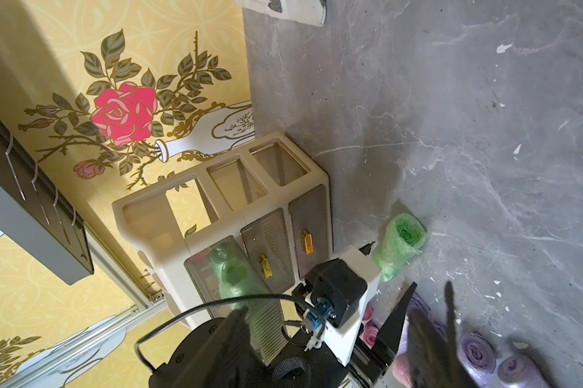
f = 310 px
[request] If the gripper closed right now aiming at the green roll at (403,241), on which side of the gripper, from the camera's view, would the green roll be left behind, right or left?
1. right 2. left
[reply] 1. right
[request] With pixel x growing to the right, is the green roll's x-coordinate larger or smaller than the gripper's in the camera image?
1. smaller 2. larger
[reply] 2. larger
